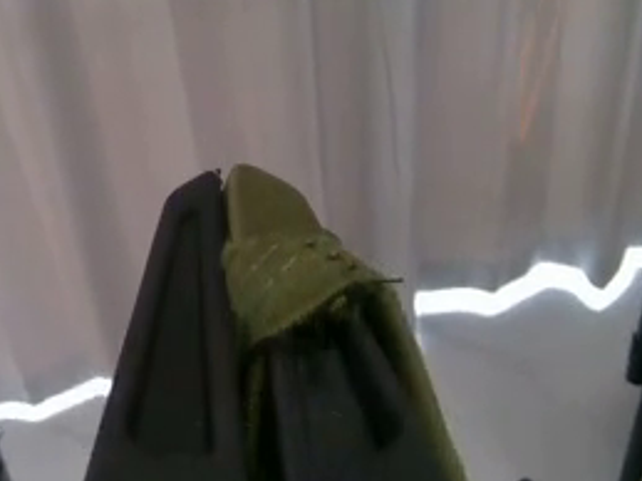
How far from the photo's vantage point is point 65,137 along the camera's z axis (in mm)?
1252

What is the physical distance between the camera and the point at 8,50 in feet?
3.775

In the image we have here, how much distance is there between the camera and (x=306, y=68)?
53.00 inches

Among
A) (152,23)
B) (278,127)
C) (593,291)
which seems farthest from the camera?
(593,291)

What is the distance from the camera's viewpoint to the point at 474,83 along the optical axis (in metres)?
1.486

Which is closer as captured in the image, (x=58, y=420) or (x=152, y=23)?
(x=152, y=23)

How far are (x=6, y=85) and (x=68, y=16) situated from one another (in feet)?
0.471

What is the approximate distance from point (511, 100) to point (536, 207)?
0.877 feet

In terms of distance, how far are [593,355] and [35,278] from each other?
3.511 ft

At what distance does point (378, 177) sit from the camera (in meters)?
1.505

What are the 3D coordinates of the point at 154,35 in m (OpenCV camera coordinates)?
(-0.257, -0.318, 1.232)

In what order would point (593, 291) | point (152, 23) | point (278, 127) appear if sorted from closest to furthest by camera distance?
point (152, 23) → point (278, 127) → point (593, 291)

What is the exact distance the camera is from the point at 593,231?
176.5 centimetres

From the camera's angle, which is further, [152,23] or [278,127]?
[278,127]

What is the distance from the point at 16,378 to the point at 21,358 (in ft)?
0.170

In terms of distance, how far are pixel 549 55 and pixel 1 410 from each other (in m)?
1.207

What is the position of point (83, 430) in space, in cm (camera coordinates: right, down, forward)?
(-45.7, 36.8, 151.8)

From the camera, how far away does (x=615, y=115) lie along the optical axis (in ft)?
5.245

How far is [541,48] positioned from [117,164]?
760 mm

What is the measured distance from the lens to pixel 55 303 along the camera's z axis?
4.696 feet

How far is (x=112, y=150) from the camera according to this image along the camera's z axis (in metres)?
1.318

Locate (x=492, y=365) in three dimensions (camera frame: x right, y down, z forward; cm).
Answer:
(31.9, 24.2, 167.0)
